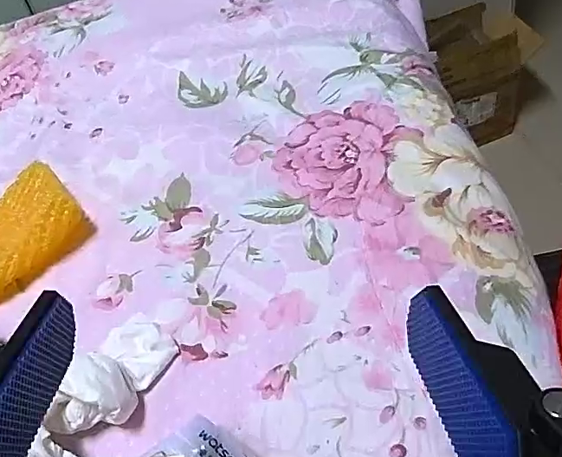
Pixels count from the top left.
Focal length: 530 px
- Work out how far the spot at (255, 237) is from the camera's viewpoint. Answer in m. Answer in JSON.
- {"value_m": 0.252}
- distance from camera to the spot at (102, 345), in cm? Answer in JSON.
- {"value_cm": 23.2}
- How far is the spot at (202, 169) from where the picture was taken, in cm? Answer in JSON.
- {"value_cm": 28.7}
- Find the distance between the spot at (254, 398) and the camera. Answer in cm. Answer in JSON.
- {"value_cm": 20.5}
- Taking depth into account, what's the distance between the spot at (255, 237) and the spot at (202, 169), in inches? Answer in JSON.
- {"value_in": 2.3}
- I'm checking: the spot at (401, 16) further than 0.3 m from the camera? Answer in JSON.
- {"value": true}
